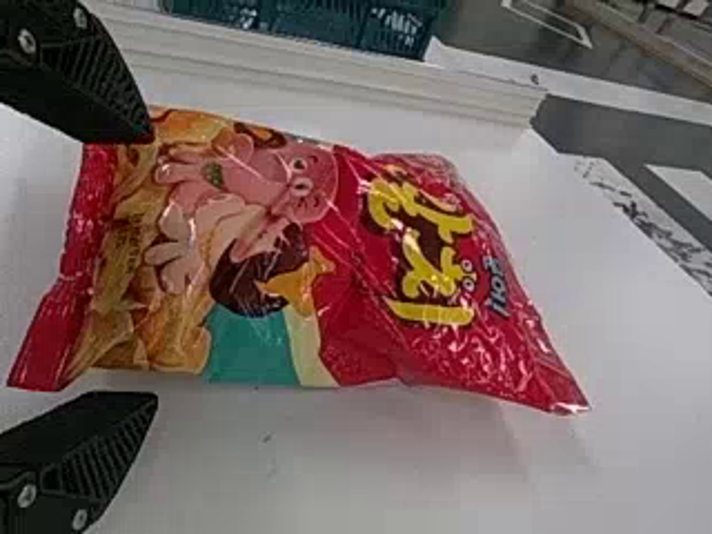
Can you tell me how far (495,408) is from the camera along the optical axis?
0.819ft

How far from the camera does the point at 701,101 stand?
4932 mm

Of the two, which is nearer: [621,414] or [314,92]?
[621,414]

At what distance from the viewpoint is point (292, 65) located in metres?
0.436

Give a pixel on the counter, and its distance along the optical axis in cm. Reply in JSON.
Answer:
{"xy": [626, 457], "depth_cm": 25.4}

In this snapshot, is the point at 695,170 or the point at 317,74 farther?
the point at 695,170

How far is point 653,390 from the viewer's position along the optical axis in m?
0.299

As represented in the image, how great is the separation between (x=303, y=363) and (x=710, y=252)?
2.754 meters

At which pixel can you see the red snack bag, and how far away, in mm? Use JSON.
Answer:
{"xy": [294, 261], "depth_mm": 193}

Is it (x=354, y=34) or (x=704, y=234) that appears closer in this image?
(x=354, y=34)

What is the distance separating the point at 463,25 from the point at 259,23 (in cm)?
426.4

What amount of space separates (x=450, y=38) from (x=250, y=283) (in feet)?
13.221

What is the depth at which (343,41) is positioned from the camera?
0.528 meters

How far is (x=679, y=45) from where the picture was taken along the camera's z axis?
19.766 feet

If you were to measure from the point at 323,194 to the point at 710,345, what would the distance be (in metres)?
0.313

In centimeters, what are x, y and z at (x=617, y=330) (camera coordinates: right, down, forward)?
(17.4, 4.2, 33.1)

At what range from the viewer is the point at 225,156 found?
7.85 inches

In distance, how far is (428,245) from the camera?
0.726 ft

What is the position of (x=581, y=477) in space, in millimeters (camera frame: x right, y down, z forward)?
(107, 100, 236)
